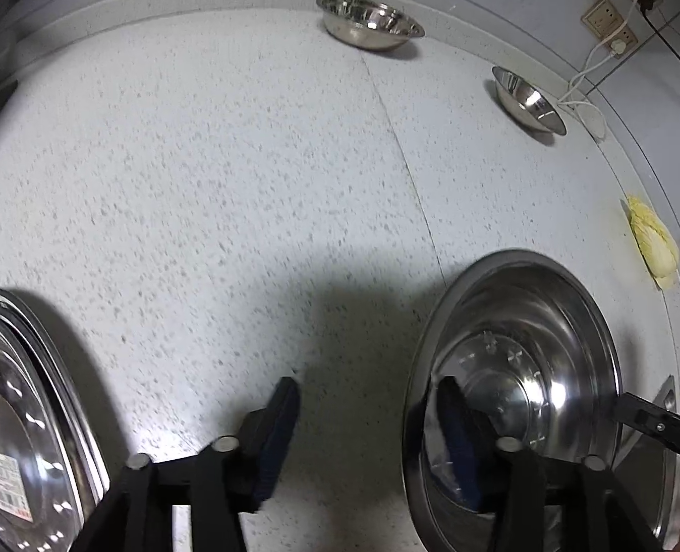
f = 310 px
The spot at (268,448) has a depth from the camera of 0.075 m.
Of the spot at (436,221) and the spot at (334,472), the camera is closer to the spot at (334,472).
The spot at (521,61) appears at a camera distance of 0.380 m.
Out of the spot at (439,111) and the spot at (231,423), closest to the camera is the spot at (231,423).
The distance between the lens and the spot at (500,513) is 0.047 m.
distance from the spot at (521,61) to the spot at (439,111) is roughly 0.336 m
The spot at (268,448) and the spot at (500,513) are 0.063 m apart.
